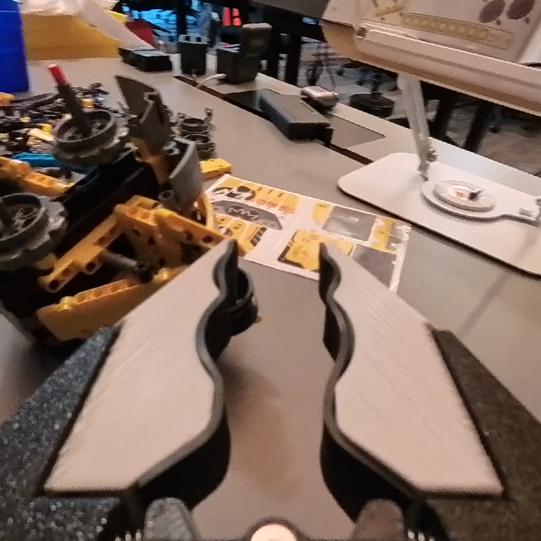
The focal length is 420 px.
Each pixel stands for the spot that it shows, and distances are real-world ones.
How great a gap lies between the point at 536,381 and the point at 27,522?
27.1 centimetres

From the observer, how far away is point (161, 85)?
2.239ft

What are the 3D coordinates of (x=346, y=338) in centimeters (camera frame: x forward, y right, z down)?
(9.6, 1.8, 1.6)

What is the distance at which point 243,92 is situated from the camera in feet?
2.290

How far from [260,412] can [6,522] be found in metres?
0.162

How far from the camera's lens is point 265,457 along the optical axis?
193 millimetres

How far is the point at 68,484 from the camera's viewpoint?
6.3 cm

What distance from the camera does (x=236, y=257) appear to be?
0.431 feet

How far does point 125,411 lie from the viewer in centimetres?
7.4

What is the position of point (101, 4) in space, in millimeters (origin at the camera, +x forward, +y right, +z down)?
(827, -321, -505)

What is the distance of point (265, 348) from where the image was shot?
0.248 meters

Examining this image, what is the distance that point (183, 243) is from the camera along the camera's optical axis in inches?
7.90

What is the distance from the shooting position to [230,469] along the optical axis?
187mm

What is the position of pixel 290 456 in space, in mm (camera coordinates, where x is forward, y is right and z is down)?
(194, 10, 89)
